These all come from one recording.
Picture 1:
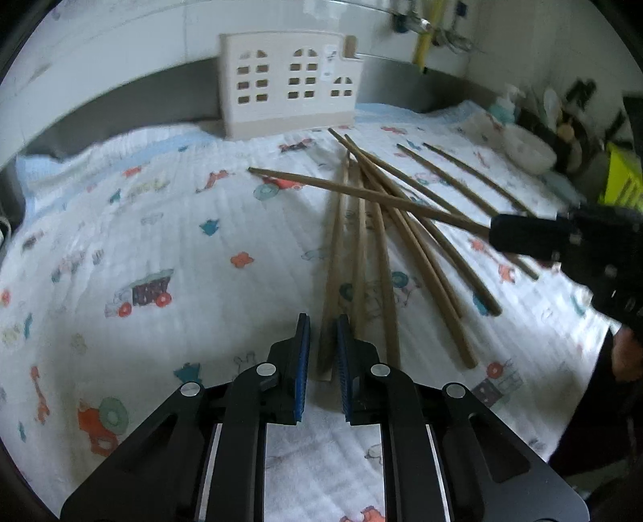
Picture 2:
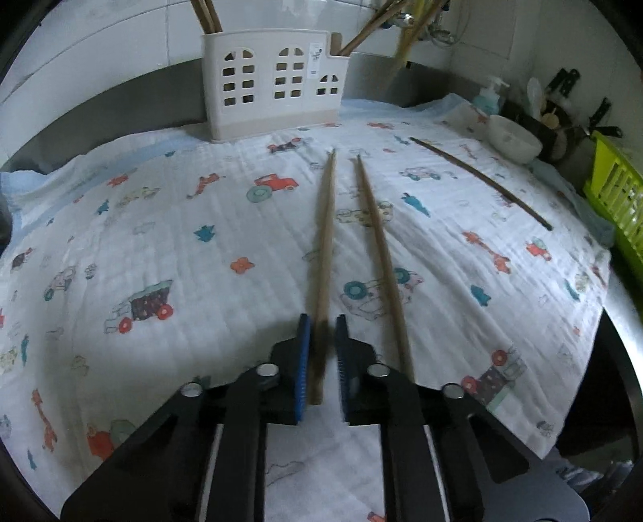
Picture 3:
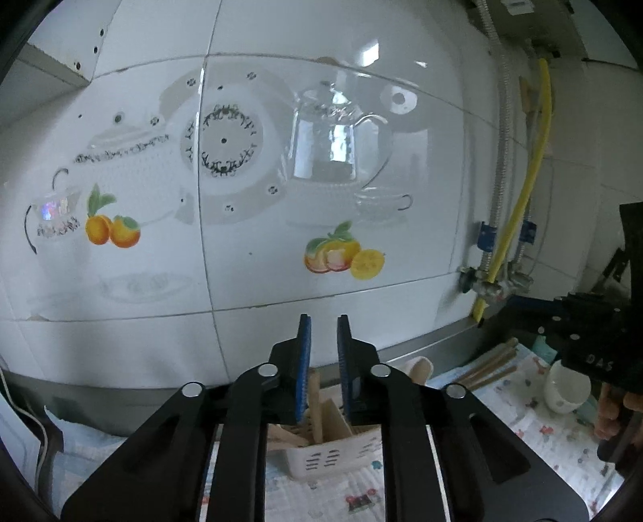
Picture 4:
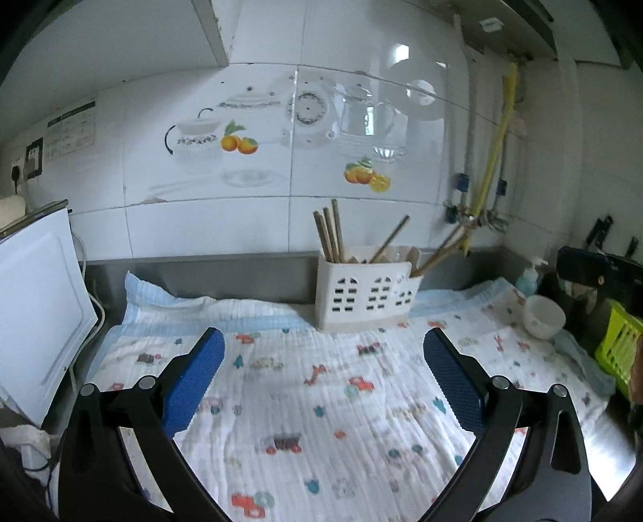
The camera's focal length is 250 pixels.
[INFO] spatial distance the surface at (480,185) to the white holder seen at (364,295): 17 inches.
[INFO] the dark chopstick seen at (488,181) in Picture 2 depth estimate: 10 inches.
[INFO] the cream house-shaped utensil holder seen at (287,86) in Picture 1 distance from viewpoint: 10 inches.
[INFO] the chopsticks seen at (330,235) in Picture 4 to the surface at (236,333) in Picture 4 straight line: 10 inches.
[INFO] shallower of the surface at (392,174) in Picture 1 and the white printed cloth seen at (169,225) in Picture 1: The white printed cloth seen at (169,225) in Picture 1.
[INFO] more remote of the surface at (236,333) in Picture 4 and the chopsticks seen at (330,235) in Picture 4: The surface at (236,333) in Picture 4.
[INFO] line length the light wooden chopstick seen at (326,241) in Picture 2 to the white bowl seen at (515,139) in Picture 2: 17 inches.
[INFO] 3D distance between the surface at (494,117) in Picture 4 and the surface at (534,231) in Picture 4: 13 inches.
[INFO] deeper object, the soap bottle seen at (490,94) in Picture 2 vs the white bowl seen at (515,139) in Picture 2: The soap bottle.
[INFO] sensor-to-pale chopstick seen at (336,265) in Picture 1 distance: 6 inches.
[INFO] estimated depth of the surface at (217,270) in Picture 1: 6 inches.
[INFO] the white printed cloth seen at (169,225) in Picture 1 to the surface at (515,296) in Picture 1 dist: 11 inches.
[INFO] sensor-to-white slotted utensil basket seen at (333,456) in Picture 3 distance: 8 inches.
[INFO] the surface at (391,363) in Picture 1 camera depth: 4 inches.
